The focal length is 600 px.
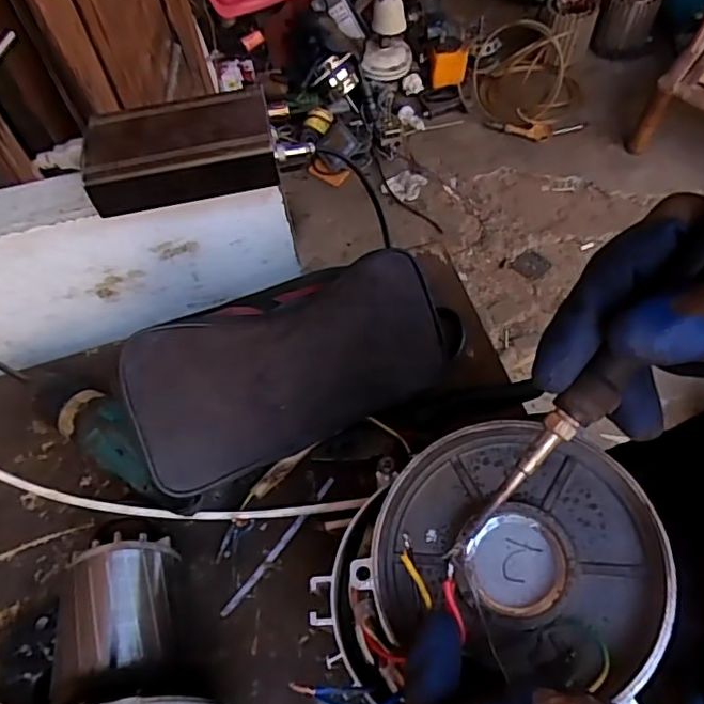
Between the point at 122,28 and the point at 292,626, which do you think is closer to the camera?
the point at 292,626

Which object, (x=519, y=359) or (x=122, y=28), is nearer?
(x=122, y=28)

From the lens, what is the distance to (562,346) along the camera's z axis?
0.742ft

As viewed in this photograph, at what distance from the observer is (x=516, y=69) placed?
1.77 meters

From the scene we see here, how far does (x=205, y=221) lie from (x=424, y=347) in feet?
0.71

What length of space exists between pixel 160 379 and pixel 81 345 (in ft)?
0.84

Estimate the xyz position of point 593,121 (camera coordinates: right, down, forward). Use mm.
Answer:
(688, -658, 1690)

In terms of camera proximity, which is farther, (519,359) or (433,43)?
(433,43)

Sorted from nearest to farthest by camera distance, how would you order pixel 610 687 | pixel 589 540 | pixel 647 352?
pixel 647 352, pixel 610 687, pixel 589 540

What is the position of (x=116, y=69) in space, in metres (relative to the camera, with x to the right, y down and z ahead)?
(-0.335, -0.403, 0.858)

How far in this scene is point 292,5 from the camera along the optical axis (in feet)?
6.08

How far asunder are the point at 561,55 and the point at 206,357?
1.75 m

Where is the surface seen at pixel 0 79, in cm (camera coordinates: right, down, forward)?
(-43.4, -33.7, 74.5)

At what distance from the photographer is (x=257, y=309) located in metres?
0.44

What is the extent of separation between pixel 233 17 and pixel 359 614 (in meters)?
1.95

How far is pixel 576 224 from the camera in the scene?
1.55 metres

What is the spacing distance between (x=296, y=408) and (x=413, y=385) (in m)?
0.10

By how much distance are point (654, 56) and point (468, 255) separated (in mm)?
920

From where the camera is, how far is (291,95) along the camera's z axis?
5.666ft

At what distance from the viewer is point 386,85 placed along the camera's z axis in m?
1.74

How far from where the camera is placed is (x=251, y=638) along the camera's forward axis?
0.42 m

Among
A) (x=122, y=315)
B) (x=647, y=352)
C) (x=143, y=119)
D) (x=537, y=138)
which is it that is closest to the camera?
(x=647, y=352)

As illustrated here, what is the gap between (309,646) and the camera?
422 millimetres
